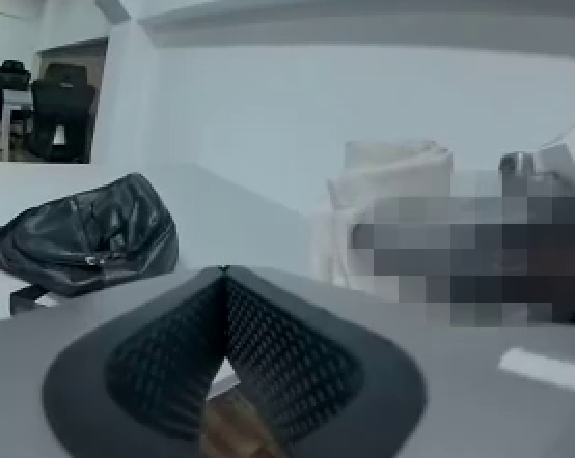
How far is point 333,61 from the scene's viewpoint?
2.980ft

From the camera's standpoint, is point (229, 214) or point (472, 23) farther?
point (229, 214)

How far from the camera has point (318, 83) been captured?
0.96m

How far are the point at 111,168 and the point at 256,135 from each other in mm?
568

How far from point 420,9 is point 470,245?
0.84m

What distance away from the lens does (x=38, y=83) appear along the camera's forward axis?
1.68 m

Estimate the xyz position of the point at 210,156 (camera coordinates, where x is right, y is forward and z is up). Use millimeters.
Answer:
(-343, 1360, 317)

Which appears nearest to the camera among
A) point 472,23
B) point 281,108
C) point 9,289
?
point 9,289

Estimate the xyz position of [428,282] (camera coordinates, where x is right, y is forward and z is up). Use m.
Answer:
(0.085, 0.198, -0.035)

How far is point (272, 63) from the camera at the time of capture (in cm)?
105.2

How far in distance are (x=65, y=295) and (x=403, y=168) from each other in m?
0.47

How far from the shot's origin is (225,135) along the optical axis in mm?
1278

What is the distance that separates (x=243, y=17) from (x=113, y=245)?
1098 millimetres

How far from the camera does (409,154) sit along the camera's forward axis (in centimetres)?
19.3

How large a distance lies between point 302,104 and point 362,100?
0.22 meters

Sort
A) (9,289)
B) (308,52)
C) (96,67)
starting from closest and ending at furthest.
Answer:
1. (9,289)
2. (308,52)
3. (96,67)

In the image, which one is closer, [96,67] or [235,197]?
[235,197]

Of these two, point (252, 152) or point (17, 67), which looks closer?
point (252, 152)

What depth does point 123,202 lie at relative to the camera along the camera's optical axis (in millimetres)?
545

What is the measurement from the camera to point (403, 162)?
0.19 metres

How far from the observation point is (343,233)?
0.21 metres

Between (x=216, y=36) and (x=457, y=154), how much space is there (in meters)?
1.11

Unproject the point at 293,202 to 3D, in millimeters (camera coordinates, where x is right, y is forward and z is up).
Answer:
(23, 1120, 92)
